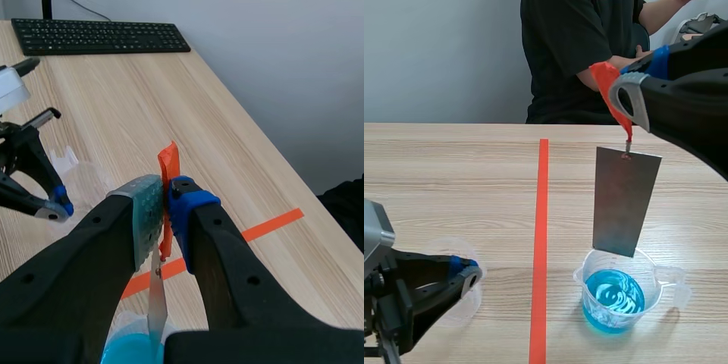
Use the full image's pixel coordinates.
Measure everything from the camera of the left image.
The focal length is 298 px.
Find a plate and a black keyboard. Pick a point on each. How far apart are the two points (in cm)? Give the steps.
Plate: pixel (128, 349), depth: about 33.1 cm
Black keyboard: pixel (100, 34), depth: about 70.4 cm
Offset in the image plane: about 56.0 cm
Depth offset = 70.4 - 33.1 = 37.3 cm
Total distance = sqrt(offset in the image plane^2 + depth offset^2) = sqrt(56.0^2 + 37.3^2) = 67.3 cm
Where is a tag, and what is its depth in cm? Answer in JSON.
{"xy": [169, 163], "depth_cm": 12.3}
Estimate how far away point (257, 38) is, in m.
0.834
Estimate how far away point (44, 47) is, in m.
0.618
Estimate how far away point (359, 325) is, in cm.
46.7
